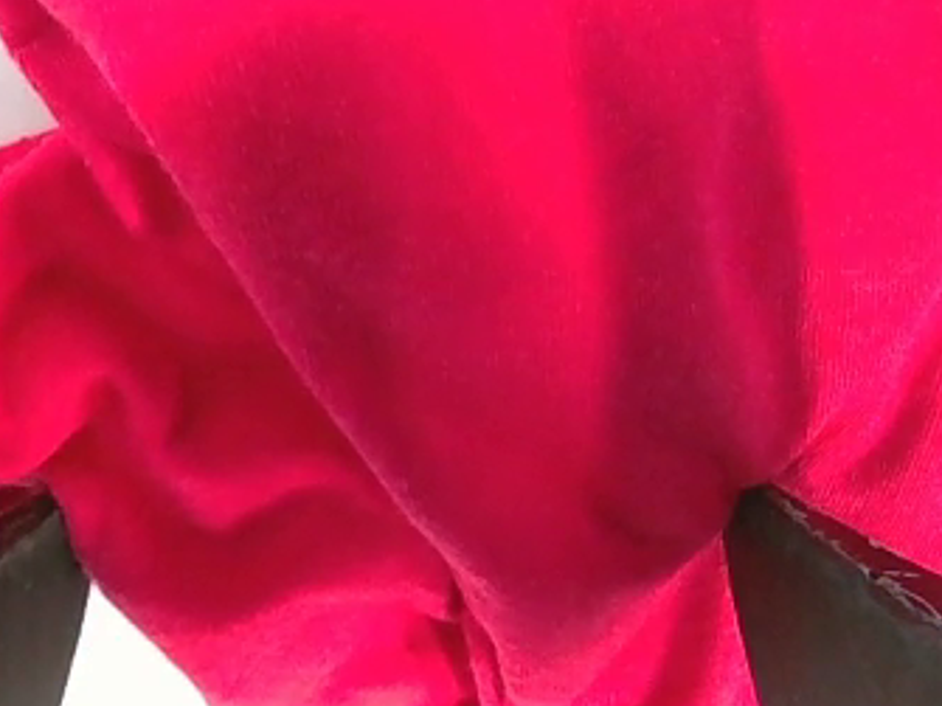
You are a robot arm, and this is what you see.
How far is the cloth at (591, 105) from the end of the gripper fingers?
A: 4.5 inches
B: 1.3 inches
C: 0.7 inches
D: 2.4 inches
D: 2.4 inches
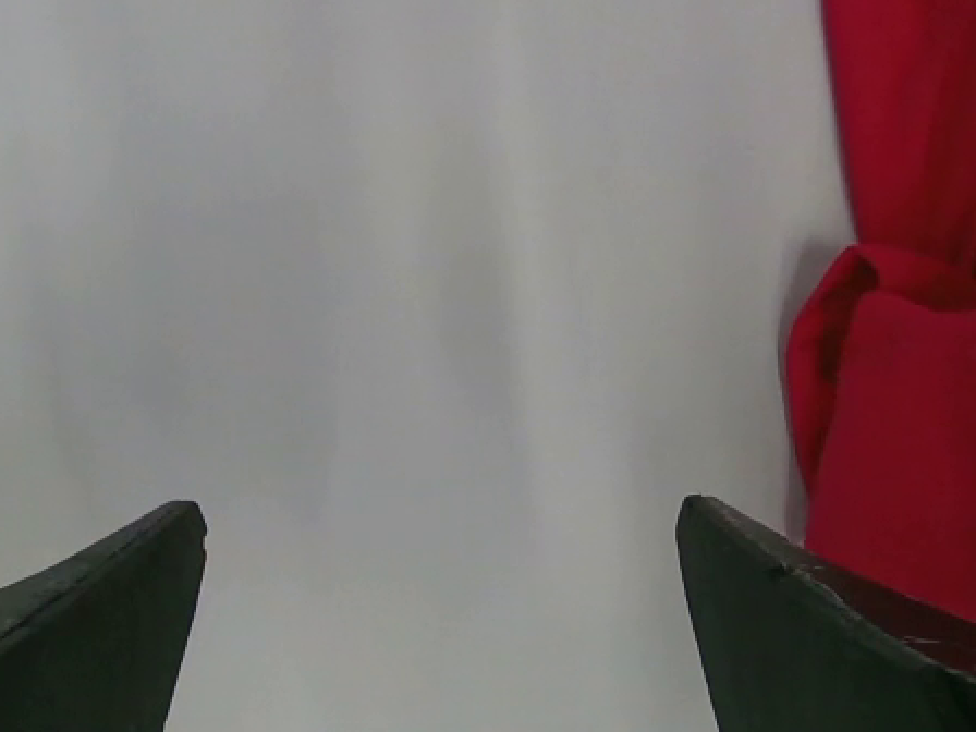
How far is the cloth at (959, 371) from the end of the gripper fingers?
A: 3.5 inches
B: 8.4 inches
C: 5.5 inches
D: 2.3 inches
B: 8.4 inches
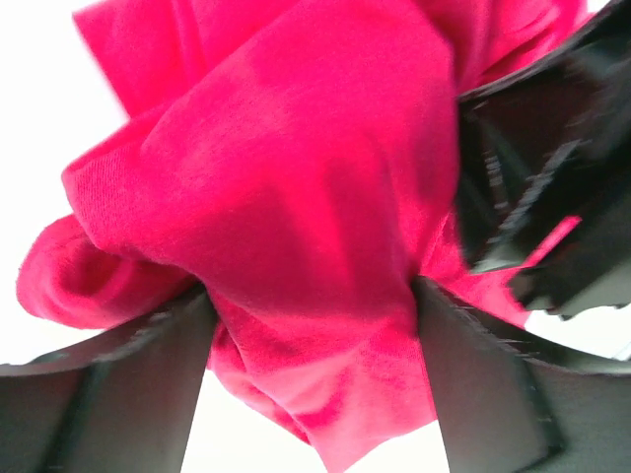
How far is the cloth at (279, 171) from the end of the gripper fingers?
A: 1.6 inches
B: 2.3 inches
B: 2.3 inches
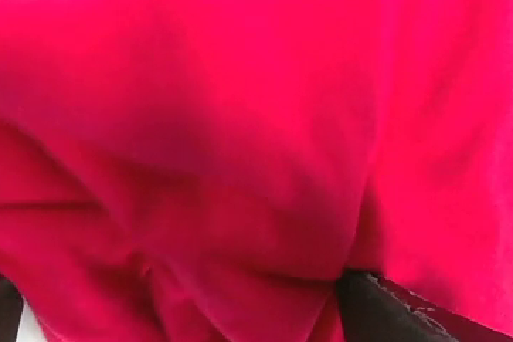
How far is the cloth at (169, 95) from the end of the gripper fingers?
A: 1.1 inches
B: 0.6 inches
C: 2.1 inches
C: 2.1 inches
